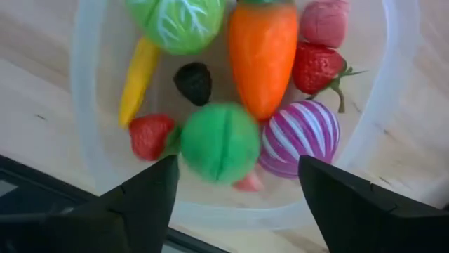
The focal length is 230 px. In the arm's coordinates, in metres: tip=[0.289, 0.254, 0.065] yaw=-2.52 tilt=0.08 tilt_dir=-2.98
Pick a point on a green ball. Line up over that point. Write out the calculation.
Green ball: at (219, 143)
Spot straight below the gripper: (240, 146)
Gap right in the picture ≈ -0.011 m
Gap up in the picture ≈ 0.002 m
Picture right, in the arm's axes = (cos(yaw), sin(yaw)) = (cos(-2.52), sin(-2.52)) = (-0.813, -0.582)
Picture up, in the arm's axes = (-sin(yaw), cos(yaw)) = (0.582, -0.813)
Move = gap right × picture right + gap up × picture up = -0.011 × (-0.813, -0.582) + 0.002 × (0.582, -0.813) = (0.010, 0.005) m
Goal = tip + move = (0.289, 0.254) + (0.010, 0.005) = (0.299, 0.259) m
Length of the move = √(0.010² + 0.005²) = 0.011 m
Lined up to begin with (within 0.02 m)? 0.011 < 0.02, so yes
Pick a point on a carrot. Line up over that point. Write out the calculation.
Carrot: at (261, 53)
Spot straight below the gripper: (240, 146)
Gap right in the picture ≈ 0.013 m
Gap up in the picture ≈ 0.049 m
Picture right, in the arm's axes = (cos(yaw), sin(yaw)) = (cos(-2.52), sin(-2.52)) = (-0.813, -0.582)
Picture up, in the arm's axes = (-sin(yaw), cos(yaw)) = (0.582, -0.813)
Move = gap right × picture right + gap up × picture up = 0.013 × (-0.813, -0.582) + 0.049 × (0.582, -0.813) = (0.018, -0.047) m
Goal = tip + move = (0.289, 0.254) + (0.018, -0.047) = (0.307, 0.207) m
Length of the move = √(0.018² + (-0.047)²) = 0.050 m
Lined up to begin with (within 0.02 m)? 0.050 ≥ 0.02, so no
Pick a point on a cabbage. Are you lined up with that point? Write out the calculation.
Cabbage: at (179, 20)
Spot straight below the gripper: (240, 146)
Gap right in the picture ≈ -0.031 m
Gap up in the picture ≈ 0.065 m
Picture right, in the arm's axes = (cos(yaw), sin(yaw)) = (cos(-2.52), sin(-2.52)) = (-0.813, -0.582)
Picture up, in the arm's axes = (-sin(yaw), cos(yaw)) = (0.582, -0.813)
Move = gap right × picture right + gap up × picture up = -0.031 × (-0.813, -0.582) + 0.065 × (0.582, -0.813) = (0.063, -0.035) m
Goal = tip + move = (0.289, 0.254) + (0.063, -0.035) = (0.352, 0.219) m
Length of the move = √(0.063² + (-0.035)²) = 0.072 m
Lined up (within 0.02 m)? 0.072 ≥ 0.02, so no
